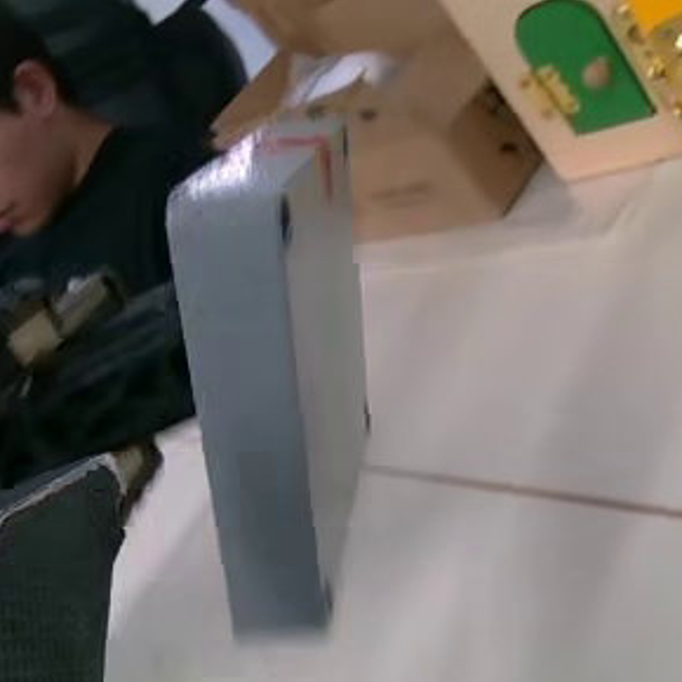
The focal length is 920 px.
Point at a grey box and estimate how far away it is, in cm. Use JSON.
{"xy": [262, 222], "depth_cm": 11.8}
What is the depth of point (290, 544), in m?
0.131
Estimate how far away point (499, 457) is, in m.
0.349
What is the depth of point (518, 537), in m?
0.313
